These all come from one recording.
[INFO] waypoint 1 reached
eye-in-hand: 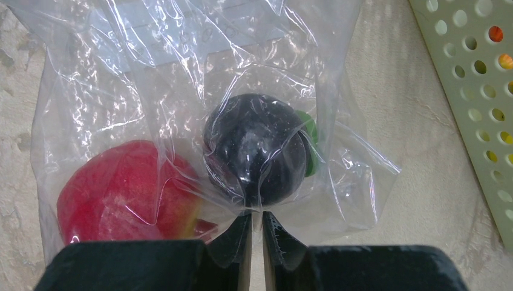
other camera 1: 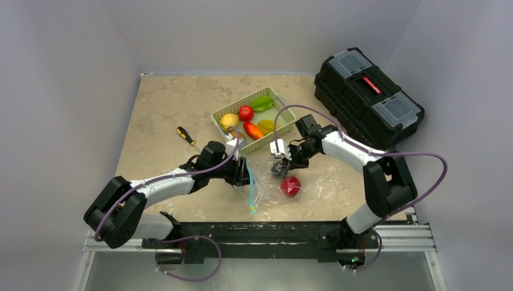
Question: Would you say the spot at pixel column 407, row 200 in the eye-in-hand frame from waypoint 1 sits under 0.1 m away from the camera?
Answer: no

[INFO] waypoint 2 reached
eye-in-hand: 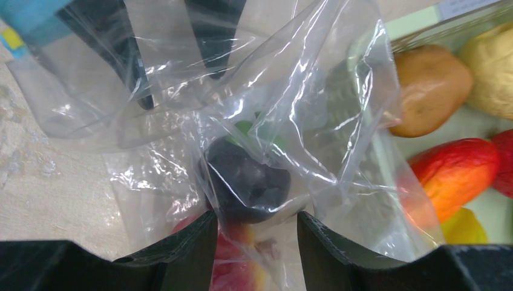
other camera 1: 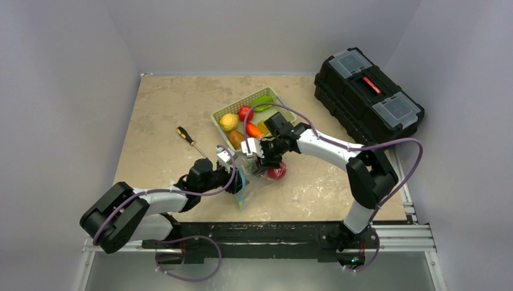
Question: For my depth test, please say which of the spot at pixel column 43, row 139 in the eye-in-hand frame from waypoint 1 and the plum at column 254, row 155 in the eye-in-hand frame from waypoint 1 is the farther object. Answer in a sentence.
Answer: That's the spot at pixel column 43, row 139 in the eye-in-hand frame from waypoint 1.

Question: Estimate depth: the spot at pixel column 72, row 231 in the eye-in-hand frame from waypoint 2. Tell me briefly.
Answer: It's roughly 0.203 m from the lens.

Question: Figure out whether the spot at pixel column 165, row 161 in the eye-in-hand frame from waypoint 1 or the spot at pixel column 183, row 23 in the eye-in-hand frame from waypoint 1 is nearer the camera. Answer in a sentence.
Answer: The spot at pixel column 165, row 161 in the eye-in-hand frame from waypoint 1 is nearer.

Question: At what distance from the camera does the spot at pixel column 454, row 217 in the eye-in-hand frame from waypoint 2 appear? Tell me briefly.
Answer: About 0.220 m.

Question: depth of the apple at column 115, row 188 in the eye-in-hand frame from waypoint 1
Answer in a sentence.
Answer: The apple at column 115, row 188 in the eye-in-hand frame from waypoint 1 sits about 0.130 m away.

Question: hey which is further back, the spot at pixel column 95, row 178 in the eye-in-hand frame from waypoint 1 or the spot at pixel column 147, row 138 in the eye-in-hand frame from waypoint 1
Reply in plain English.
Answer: The spot at pixel column 147, row 138 in the eye-in-hand frame from waypoint 1.

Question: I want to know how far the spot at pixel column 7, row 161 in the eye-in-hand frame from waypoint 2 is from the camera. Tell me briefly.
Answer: I'd say 0.194 m.

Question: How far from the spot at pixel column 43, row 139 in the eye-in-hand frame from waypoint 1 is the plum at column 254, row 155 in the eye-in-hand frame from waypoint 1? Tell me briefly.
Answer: Roughly 0.156 m.

